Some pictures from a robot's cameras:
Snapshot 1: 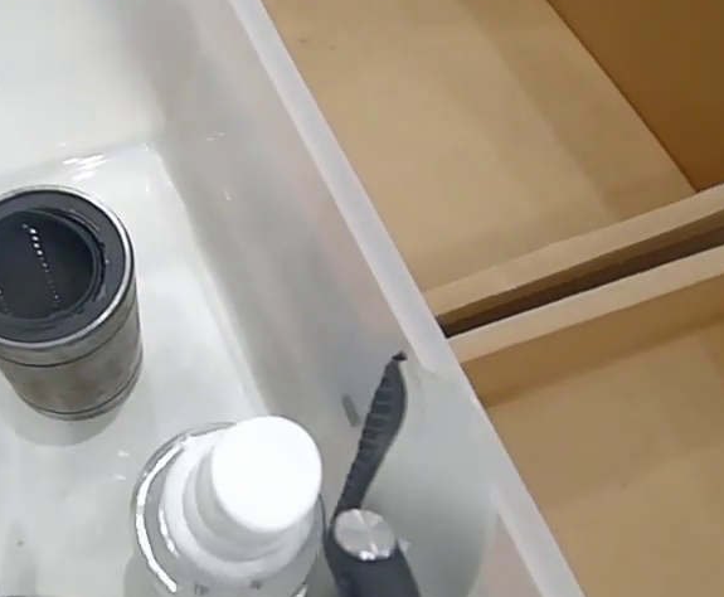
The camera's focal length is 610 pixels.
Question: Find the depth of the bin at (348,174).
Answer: 15.5 centimetres

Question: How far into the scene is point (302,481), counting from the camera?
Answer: 7.7 centimetres

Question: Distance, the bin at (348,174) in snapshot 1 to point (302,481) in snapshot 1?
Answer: 9.4 centimetres

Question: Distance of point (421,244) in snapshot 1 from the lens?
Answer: 26.8 centimetres

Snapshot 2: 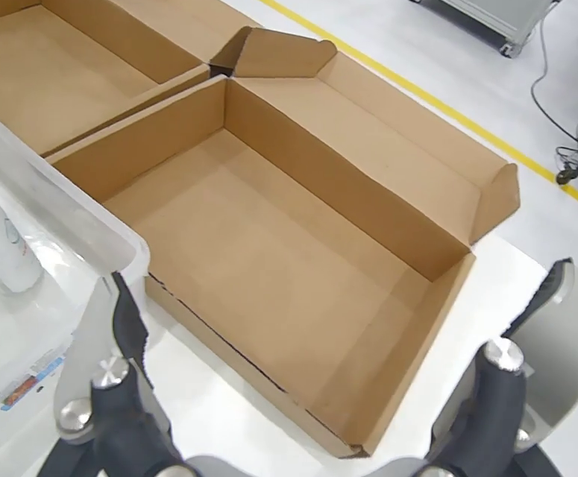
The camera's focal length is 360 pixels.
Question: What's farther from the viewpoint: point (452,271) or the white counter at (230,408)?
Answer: point (452,271)

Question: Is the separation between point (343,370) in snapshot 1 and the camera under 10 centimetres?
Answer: no

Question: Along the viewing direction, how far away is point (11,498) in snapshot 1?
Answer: 18.2 centimetres

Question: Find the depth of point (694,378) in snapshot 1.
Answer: 27.2 centimetres

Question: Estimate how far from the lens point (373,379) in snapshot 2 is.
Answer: 30.8 centimetres

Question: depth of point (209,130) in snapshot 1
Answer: 21.8 centimetres

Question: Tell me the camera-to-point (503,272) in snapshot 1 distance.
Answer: 19.1 centimetres

